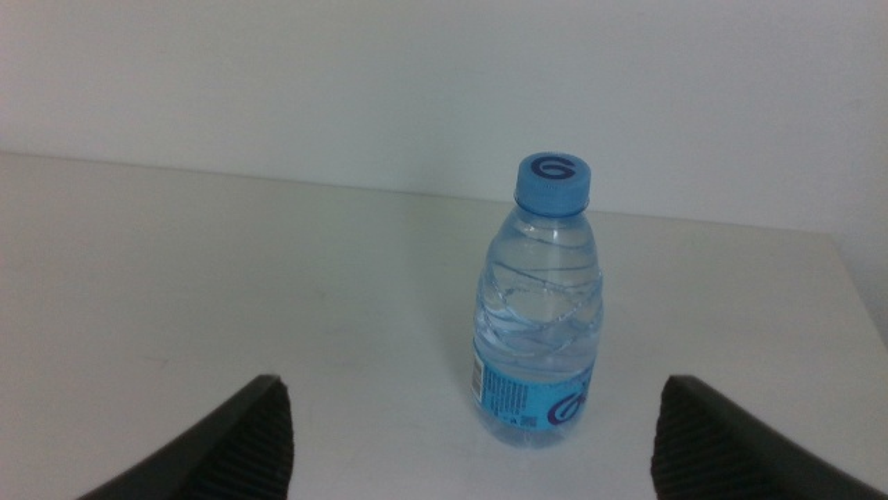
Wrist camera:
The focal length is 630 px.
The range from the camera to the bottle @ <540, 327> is 29 cm.
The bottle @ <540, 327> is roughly 6 cm across.
